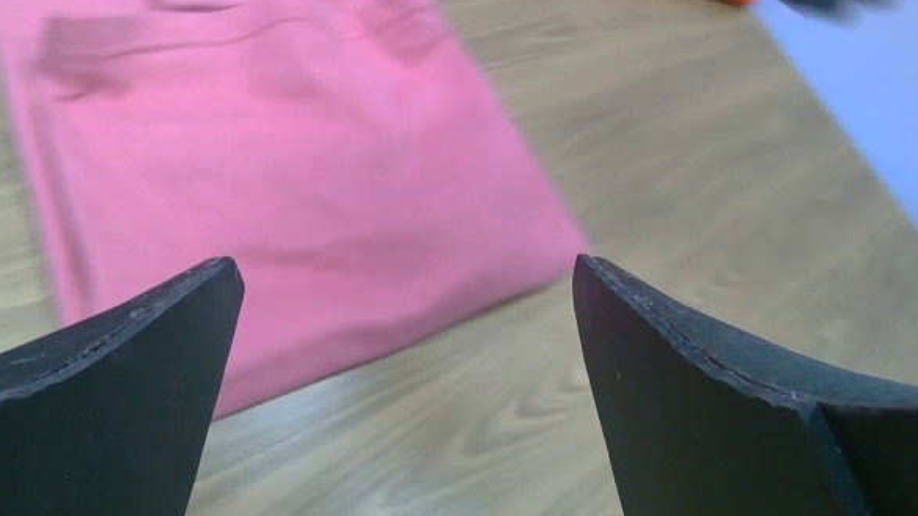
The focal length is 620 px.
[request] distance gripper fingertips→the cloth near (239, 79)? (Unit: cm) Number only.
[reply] 22.3
